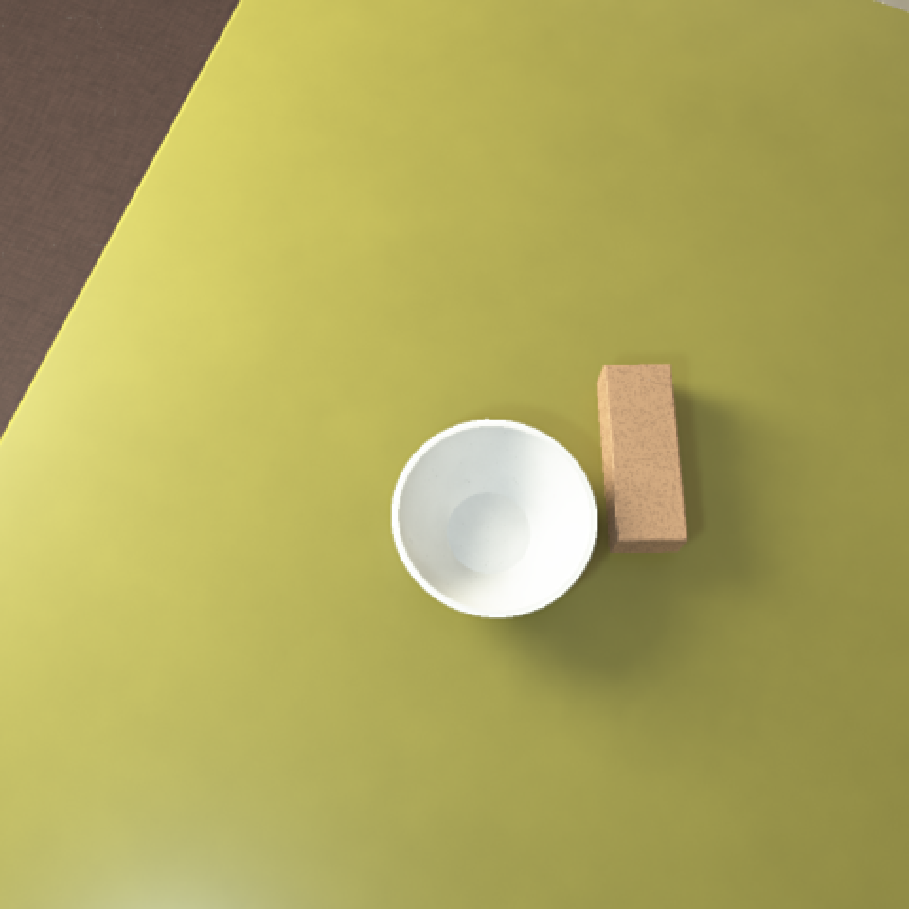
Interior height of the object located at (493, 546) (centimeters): 3
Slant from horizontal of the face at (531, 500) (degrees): 43
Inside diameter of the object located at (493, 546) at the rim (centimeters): 9
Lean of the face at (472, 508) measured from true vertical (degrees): 89
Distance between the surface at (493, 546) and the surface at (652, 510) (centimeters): 8
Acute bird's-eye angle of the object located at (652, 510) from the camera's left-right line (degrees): 88
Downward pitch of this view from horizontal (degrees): 71
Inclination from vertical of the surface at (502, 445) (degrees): 37
